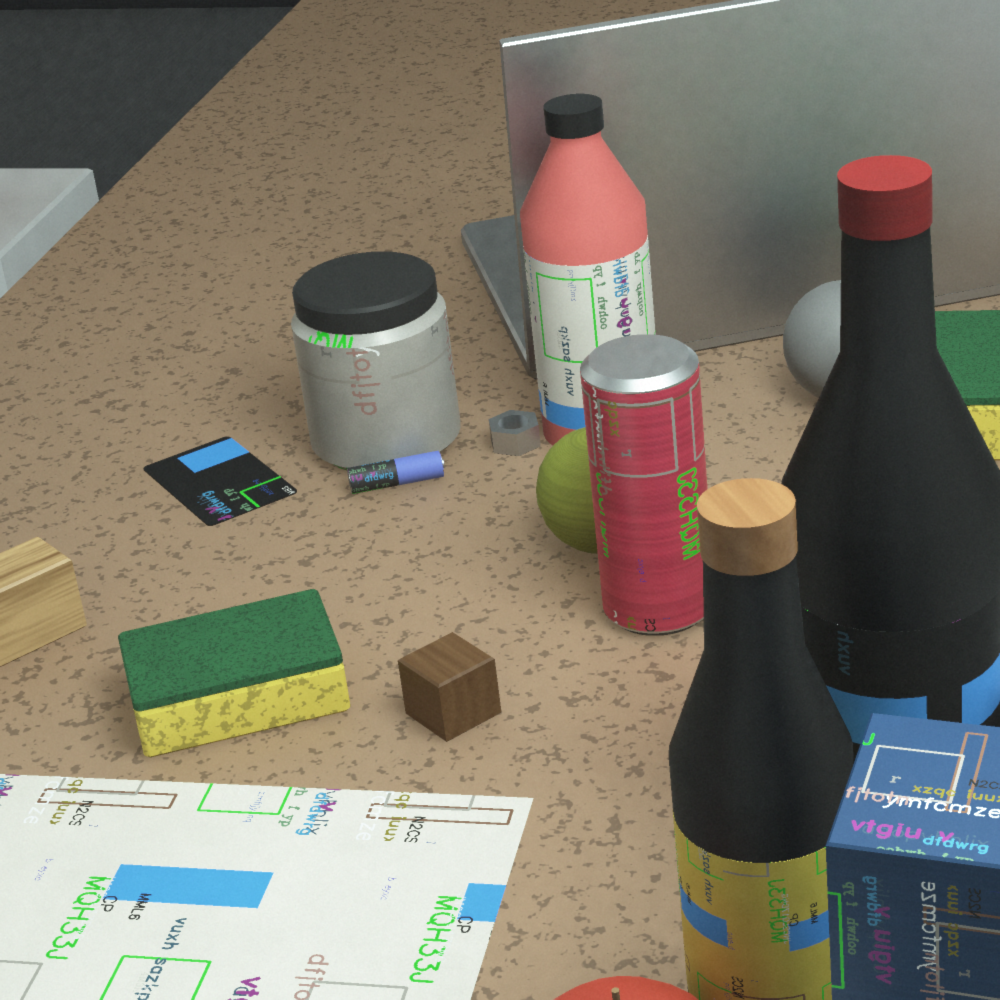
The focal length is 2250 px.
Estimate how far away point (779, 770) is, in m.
0.70
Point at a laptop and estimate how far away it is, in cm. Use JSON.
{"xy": [762, 147], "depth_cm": 122.9}
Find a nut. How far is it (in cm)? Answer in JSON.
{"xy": [514, 432], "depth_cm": 120.8}
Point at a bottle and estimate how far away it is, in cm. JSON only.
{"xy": [581, 257], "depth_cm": 114.8}
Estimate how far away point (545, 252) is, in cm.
115.4
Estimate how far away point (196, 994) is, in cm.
86.4
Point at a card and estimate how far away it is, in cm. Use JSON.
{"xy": [219, 480], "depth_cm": 122.3}
